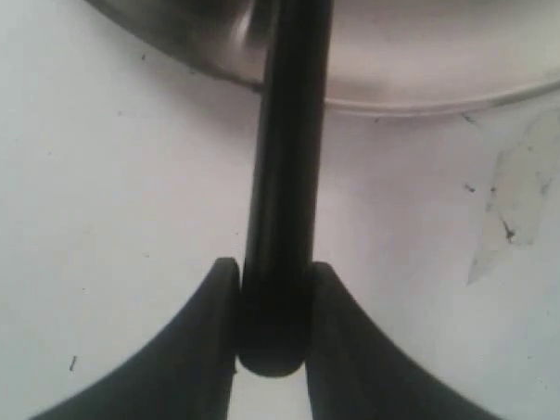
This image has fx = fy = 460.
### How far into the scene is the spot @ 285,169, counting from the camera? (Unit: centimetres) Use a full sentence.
Along the camera's viewing axis, the spot @ 285,169 is 11.2 cm out.

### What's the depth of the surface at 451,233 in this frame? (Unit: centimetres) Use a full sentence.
The depth of the surface at 451,233 is 15.8 cm.

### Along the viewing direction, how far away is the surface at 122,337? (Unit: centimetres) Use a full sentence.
From the viewpoint of this photo, the surface at 122,337 is 16.5 cm away.

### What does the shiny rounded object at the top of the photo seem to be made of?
Shiny metal

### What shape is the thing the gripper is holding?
It is long and straight with a rounded end.

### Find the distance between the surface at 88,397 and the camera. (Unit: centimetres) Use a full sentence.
From where the picture was taken, the surface at 88,397 is about 6.5 cm away.

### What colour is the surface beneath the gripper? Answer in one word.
White

